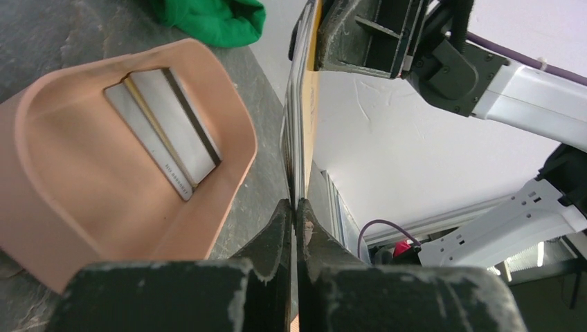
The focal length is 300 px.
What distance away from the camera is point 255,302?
3.9cm

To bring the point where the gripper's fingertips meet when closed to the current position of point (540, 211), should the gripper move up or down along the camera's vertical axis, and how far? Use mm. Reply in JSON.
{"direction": "down", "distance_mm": 36}

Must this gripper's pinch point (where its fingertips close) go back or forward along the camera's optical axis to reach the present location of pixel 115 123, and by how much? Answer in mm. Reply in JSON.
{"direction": "forward", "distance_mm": 26}

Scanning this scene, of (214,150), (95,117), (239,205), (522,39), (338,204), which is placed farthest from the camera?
(338,204)

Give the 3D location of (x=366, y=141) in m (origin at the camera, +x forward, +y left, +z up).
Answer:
(0.667, -0.152, 0.057)

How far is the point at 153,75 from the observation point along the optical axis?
216mm

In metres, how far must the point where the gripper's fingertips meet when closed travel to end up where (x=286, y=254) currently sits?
0.067

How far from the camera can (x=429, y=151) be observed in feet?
2.239

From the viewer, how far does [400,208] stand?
809 mm

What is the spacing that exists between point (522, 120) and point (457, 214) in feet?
1.885

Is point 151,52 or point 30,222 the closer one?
point 30,222

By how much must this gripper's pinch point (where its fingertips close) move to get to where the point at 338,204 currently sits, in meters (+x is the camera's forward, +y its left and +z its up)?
(0.559, -0.098, -0.070)

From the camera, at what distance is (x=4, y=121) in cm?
9.3

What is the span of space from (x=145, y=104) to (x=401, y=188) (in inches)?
26.67

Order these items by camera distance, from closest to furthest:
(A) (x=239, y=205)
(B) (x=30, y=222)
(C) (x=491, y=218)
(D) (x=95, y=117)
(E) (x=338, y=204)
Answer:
(B) (x=30, y=222) → (D) (x=95, y=117) → (A) (x=239, y=205) → (C) (x=491, y=218) → (E) (x=338, y=204)

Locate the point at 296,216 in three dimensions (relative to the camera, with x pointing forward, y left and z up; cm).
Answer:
(11.6, 0.1, -1.9)

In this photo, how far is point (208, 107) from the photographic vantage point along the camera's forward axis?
26.6 centimetres

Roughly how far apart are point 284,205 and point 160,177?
0.344ft

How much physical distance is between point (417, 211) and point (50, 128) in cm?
82.0

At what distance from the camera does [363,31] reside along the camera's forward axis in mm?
161

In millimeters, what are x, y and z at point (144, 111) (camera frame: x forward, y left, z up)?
(197, 102, 37)

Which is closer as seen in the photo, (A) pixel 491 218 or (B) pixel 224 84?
(B) pixel 224 84

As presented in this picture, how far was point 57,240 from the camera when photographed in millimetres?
100

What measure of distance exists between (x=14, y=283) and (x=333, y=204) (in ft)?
1.949

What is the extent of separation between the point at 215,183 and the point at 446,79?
20.8 cm

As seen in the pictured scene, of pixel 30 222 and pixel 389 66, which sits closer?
pixel 30 222

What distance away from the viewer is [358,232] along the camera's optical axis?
2.680 feet
